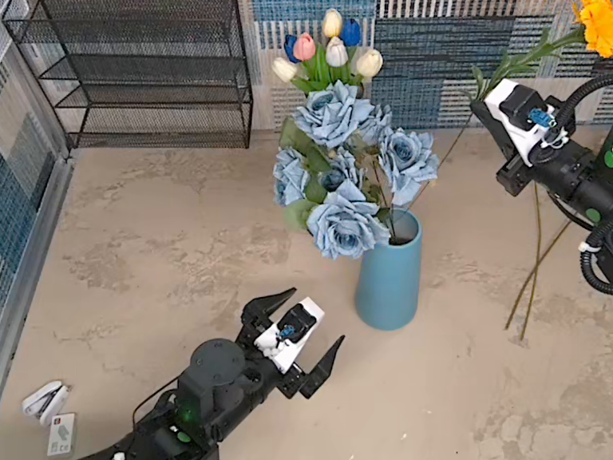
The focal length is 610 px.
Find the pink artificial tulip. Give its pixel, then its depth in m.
(304, 49), 0.932 m
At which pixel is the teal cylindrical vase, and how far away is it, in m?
(389, 274), 0.855 m
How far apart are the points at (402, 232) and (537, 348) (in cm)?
30.5
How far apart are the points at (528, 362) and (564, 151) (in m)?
0.450
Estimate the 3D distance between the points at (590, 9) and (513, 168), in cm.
17.3
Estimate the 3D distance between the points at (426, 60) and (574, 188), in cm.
61.0
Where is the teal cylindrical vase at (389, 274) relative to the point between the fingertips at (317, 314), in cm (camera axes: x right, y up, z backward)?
10.0, 4.8, -4.3
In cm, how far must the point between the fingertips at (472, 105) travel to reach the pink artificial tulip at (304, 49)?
33.3
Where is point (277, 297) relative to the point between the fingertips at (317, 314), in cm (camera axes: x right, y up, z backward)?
-5.1, 2.8, 3.1
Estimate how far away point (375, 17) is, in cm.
108.7
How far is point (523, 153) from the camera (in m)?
0.613
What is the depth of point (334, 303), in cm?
98.5
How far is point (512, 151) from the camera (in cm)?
64.4
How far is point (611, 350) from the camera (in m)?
0.943
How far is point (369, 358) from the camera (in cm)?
95.6
